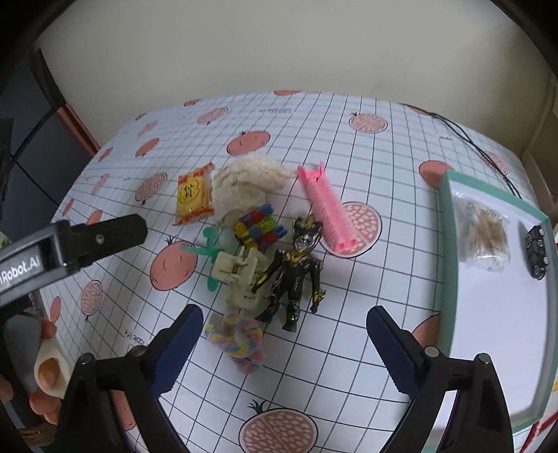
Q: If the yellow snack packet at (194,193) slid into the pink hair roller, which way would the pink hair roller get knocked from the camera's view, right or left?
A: Right.
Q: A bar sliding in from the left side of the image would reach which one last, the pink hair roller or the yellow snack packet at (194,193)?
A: The pink hair roller.
